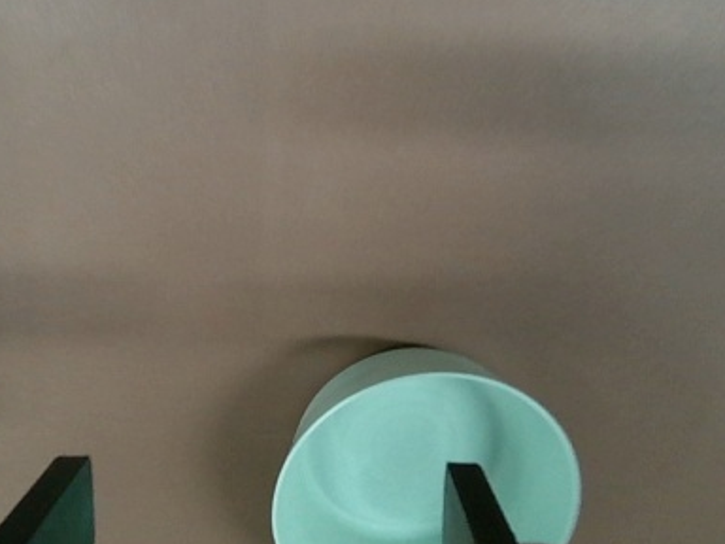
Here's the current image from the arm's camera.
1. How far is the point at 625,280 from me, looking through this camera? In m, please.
0.314 m
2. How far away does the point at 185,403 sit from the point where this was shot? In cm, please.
31.0 cm
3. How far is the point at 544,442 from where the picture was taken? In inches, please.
11.9 in
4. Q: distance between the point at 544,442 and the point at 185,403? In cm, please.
14.9 cm
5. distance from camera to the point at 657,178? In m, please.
0.300 m
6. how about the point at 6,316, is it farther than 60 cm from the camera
no
